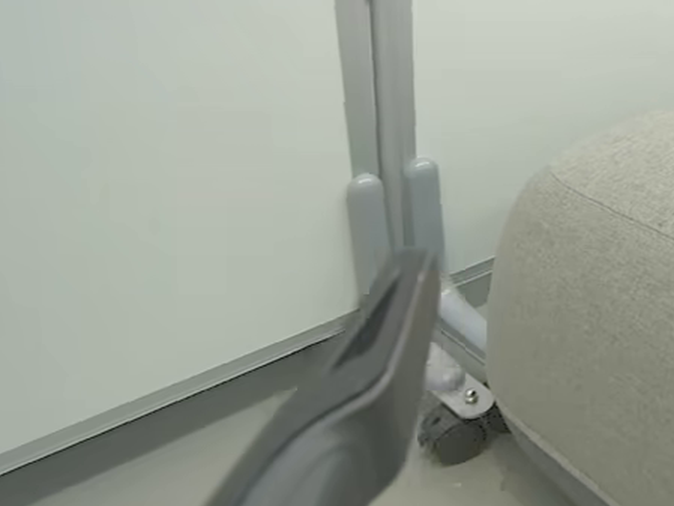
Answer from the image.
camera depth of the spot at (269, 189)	73.2 cm
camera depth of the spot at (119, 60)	62.8 cm
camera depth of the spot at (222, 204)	71.7 cm
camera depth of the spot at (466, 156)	82.6 cm
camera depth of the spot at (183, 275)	72.6 cm
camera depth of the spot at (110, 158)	65.6 cm
